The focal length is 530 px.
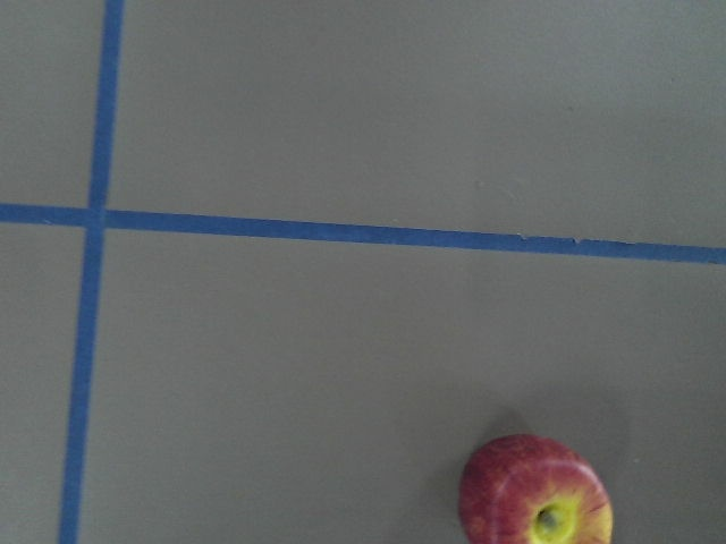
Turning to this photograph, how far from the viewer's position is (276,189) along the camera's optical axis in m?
0.283

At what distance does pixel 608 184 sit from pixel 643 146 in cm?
3.2

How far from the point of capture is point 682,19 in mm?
319

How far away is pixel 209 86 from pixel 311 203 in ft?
0.266

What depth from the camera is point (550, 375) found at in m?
0.308

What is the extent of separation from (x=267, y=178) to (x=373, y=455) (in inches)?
6.31

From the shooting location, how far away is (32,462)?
0.271 metres

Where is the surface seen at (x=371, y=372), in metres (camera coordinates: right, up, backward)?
(0.004, -0.053, -0.287)

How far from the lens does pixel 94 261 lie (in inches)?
10.95

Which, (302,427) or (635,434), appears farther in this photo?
(635,434)

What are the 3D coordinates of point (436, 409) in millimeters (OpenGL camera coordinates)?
(41, -75, -295)

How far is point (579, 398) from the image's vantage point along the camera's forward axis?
31.0 cm

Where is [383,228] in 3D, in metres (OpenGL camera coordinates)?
(0.011, 0.026, -0.291)

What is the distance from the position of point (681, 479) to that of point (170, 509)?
295 mm

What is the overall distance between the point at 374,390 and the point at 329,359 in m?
0.030

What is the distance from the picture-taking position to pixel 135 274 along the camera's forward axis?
0.277 metres

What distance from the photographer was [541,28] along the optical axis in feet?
0.983

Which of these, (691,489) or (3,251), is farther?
(691,489)

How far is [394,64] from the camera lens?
289mm

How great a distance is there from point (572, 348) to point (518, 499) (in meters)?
0.092

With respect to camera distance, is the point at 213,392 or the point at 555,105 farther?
the point at 555,105
